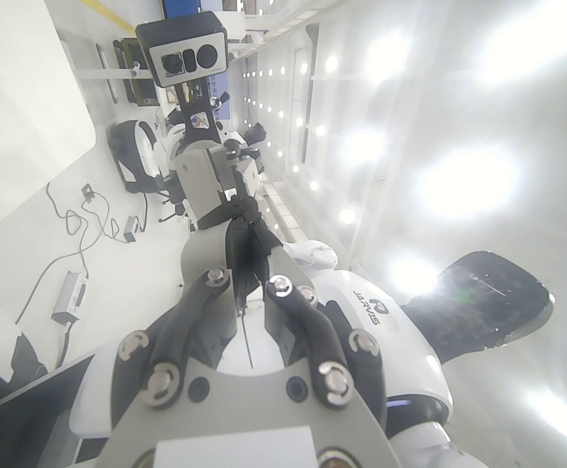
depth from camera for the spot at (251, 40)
6.260 m
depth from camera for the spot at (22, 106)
0.303 m
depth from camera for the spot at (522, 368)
3.558 m
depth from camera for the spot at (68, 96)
0.419 m
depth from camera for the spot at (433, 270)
4.264 m
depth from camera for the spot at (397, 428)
0.384 m
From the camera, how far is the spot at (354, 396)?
0.066 m
